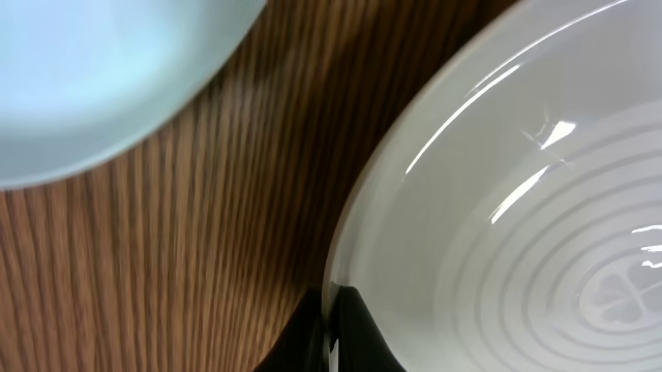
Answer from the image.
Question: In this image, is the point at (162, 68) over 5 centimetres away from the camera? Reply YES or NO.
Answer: YES

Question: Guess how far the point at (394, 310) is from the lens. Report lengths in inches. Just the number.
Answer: 3.8

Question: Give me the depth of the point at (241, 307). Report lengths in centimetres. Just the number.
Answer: 11.3

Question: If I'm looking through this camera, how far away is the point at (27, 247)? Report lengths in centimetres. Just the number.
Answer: 10.9

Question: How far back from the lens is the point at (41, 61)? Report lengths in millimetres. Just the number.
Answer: 83

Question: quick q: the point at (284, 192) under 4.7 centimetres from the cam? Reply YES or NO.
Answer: NO

